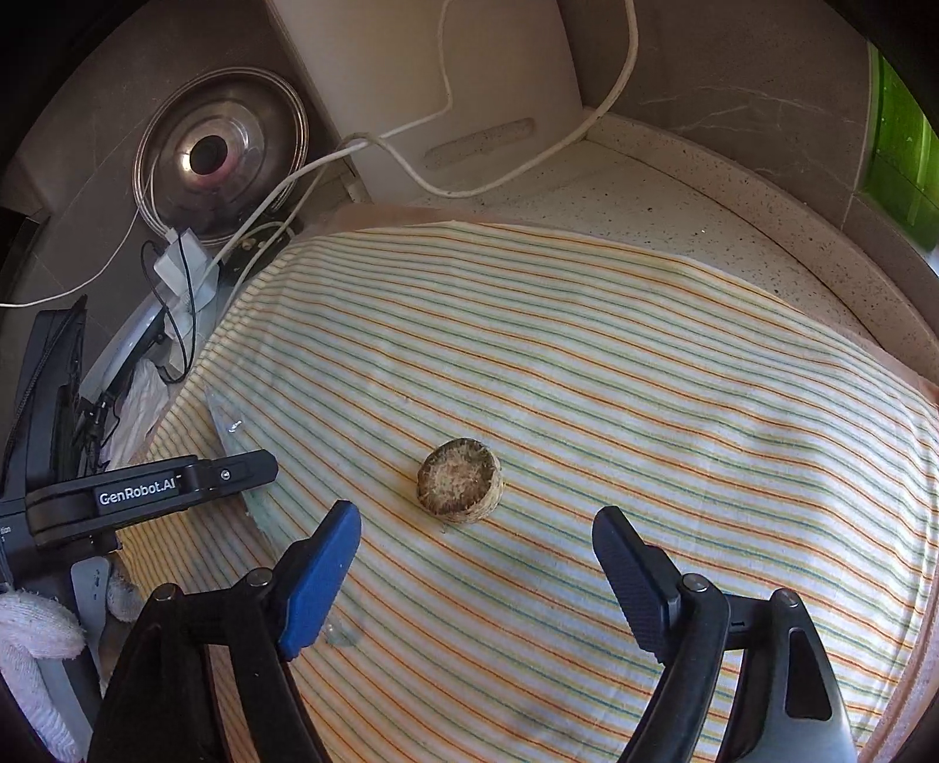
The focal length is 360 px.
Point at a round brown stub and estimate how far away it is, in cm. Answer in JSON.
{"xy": [461, 478], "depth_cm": 14.3}
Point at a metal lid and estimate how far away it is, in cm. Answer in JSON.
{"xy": [203, 181], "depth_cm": 34.2}
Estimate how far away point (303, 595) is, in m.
0.068
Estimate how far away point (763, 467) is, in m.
0.118
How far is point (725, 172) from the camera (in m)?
0.212
